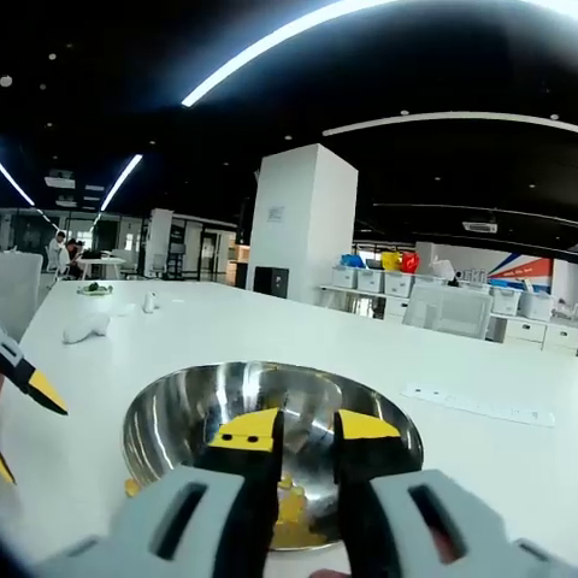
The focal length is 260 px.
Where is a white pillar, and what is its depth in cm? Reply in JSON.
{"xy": [308, 187], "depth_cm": 283.3}
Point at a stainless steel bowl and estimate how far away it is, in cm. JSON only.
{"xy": [177, 414], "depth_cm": 16.6}
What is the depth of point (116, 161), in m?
3.23
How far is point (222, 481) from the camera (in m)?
0.05
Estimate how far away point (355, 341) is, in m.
0.71
